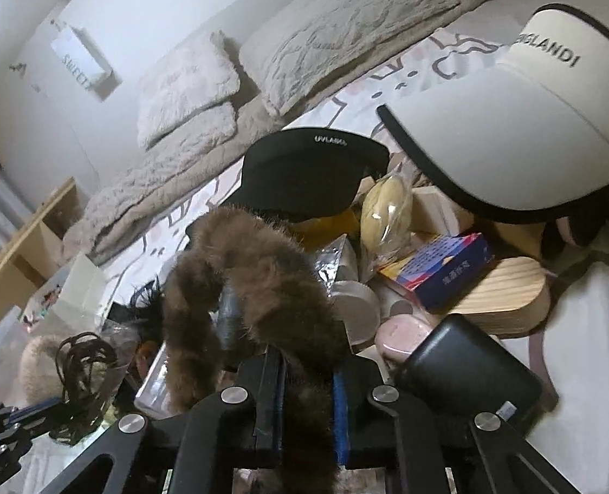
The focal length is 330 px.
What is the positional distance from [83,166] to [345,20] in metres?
1.259

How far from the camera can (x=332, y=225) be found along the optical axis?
11.01 inches

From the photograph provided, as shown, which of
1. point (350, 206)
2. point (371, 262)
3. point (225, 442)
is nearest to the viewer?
point (225, 442)

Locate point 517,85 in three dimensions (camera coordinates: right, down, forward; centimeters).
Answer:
(12.5, -9.5, 15.1)

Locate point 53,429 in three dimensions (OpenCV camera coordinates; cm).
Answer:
(-18.9, 13.8, 17.1)

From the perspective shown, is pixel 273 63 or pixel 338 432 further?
pixel 273 63

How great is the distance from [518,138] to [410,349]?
0.145 metres

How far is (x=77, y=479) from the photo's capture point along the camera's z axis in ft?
0.142

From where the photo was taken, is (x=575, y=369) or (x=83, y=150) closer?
(x=575, y=369)

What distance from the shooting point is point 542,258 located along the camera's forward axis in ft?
0.561

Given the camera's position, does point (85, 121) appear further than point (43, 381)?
Yes

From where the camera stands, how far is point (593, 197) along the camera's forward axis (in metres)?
0.136

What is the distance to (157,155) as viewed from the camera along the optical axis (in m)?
0.939

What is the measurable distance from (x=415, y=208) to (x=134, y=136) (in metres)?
1.342

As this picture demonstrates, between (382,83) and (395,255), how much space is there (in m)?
0.518

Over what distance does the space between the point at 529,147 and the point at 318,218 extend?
0.172 meters

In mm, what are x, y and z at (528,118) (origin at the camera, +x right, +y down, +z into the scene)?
(122, -70, 143)

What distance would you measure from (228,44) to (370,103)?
0.796 m

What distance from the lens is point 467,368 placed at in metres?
0.159

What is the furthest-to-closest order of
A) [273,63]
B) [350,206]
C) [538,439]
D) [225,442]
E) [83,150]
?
[83,150]
[273,63]
[350,206]
[538,439]
[225,442]

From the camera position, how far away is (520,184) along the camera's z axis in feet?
0.476

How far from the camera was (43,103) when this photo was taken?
41.17 inches

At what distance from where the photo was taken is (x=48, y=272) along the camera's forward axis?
3.703ft
